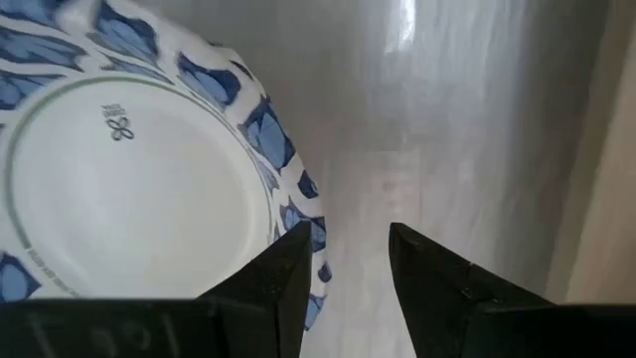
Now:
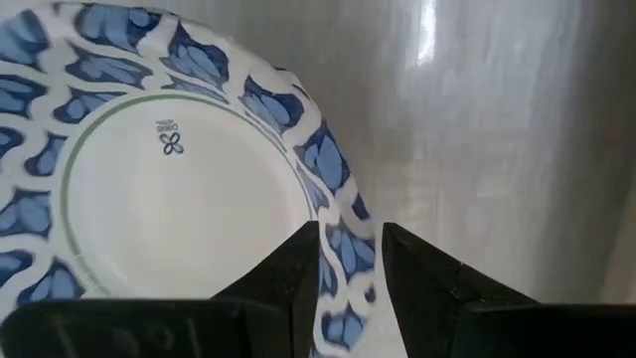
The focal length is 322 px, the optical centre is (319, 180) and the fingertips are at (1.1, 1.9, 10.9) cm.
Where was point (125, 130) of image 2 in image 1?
[69, 116]
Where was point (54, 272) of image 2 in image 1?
[3, 267]
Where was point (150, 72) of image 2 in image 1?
[83, 51]
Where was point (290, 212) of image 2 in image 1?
[246, 195]
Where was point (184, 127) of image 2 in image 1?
[132, 112]
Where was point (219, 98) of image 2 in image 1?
[162, 79]
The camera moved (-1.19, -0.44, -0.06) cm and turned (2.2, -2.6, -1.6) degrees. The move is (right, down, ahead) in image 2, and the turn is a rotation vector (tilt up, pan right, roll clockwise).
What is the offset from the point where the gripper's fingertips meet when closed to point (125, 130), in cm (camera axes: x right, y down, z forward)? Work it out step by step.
Match in image 1: (69, 116)
Lens distortion: small
Corrected for the turn = (69, 116) rotated by (-2.2, 2.6, 1.6) degrees = (95, 124)
Parallax in x = 95 − 125 = -30 px
Pixels from centre = 95 − 319 = -224 px
Depth = (focal length × move right − pixels from centre × move ahead) ÷ parallax = (322 × (-1.19) − (-224) × (-0.06)) ÷ (-30) = (-383.18 − 13.44) ÷ (-30) = -396.62 ÷ (-30) = 13.2 cm
Right of the camera = (x − centre x) × depth ÷ focal length = (125 − 319) × 13.2 ÷ 322 = -8.0 cm
Down from the camera = (y − centre y) × depth ÷ focal length = (130 − 180) × 13.2 ÷ 322 = -2.0 cm
From the fingertips = (right, down, depth) − fingertips = (-8.0, -2.0, 13.2) − (1.1, 1.9, 10.9) = (-9.1, -3.9, 2.3) cm
Would closing now pinch that exact spot? no
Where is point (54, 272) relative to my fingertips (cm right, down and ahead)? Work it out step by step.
Match in image 1: (3, 267)
Lens distortion: small
Corrected for the turn = (3, 267) rotated by (-2.2, 2.6, 1.6) degrees = (25, 268)
Parallax in x = 25 − 54 = -29 px
Pixels from centre = 25 − 319 = -294 px
Depth = (focal length × move right − pixels from centre × move ahead) ÷ parallax = (322 × (-1.19) − (-294) × (-0.06)) ÷ (-29) = (-383.18 − 17.64) ÷ (-29) = -400.82 ÷ (-29) = 13.8 cm
Right of the camera ≈ -11.5 cm
Down from the camera ≈ 4.0 cm
From the fingertips = (right, down, depth) − fingertips = (-11.5, 4.0, 13.8) − (1.1, 1.9, 10.9) = (-12.6, 2.1, 2.9) cm
Would closing now pinch that exact spot? no
